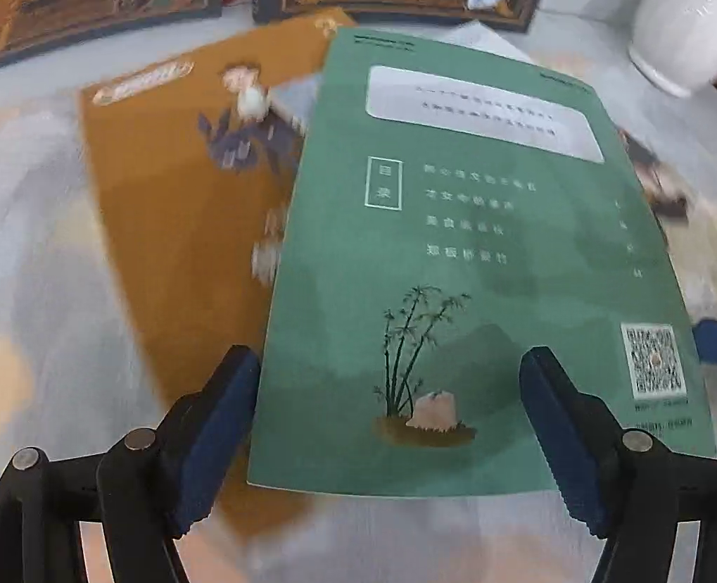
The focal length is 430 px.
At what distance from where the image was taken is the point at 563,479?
0.264ft

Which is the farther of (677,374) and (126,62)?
(126,62)

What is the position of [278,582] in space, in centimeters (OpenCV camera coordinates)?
(-2.5, 8.7, 10.6)

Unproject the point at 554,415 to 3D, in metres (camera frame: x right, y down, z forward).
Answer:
(0.044, 0.030, 0.089)

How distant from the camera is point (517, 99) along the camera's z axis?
191mm

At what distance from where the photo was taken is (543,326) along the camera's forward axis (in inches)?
5.24

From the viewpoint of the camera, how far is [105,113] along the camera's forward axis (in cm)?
17.4

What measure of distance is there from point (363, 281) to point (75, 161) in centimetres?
14.9

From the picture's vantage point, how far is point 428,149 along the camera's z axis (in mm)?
165

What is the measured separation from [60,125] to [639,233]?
11.30 inches

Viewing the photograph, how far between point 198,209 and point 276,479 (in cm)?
10.2

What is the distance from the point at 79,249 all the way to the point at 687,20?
0.409 metres

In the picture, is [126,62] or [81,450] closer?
[81,450]

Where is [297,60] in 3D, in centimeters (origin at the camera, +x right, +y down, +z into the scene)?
(-3.3, -11.9, 20.1)

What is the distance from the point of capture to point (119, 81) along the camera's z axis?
0.186 metres

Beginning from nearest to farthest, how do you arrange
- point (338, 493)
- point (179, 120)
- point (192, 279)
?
point (338, 493)
point (192, 279)
point (179, 120)

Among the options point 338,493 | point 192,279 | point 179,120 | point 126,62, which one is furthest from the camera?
point 126,62

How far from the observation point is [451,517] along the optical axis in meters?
0.120

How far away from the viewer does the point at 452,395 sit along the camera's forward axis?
0.122m

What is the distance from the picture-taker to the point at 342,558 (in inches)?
4.39

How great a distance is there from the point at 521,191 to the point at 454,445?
0.102 meters

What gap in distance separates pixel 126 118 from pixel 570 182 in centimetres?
20.7

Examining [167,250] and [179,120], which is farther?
[179,120]
